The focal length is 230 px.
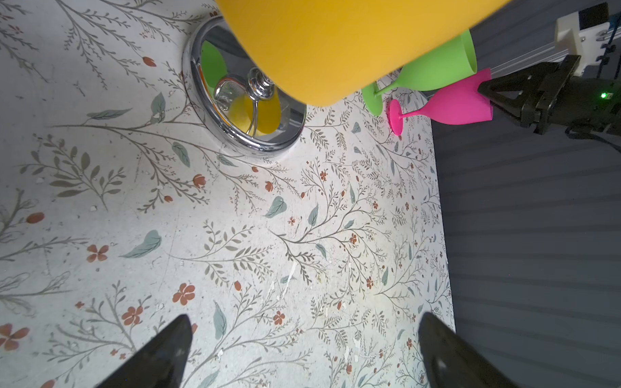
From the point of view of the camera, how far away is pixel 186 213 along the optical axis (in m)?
0.202

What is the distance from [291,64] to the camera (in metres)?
0.068

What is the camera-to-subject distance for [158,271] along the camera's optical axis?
0.181 metres

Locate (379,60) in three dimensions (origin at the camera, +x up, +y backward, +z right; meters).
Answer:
(0.036, -0.068, 0.020)

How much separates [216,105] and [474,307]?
77.3 cm

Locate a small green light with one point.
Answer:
[603, 94]

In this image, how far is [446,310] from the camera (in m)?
0.572

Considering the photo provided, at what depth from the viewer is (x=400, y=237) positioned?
46.5 cm

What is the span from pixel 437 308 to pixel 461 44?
0.499m

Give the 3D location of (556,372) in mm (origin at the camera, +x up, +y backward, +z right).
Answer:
(-368, -515, 543)

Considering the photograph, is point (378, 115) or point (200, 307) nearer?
point (200, 307)

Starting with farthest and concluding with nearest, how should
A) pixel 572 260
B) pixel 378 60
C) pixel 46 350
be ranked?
pixel 572 260
pixel 46 350
pixel 378 60

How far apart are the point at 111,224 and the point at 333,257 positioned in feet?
0.813

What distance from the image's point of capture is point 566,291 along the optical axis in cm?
52.0

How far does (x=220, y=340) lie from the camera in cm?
20.6

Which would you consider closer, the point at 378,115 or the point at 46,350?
the point at 46,350

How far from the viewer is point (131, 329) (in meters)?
0.165

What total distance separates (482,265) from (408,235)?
1.034 ft
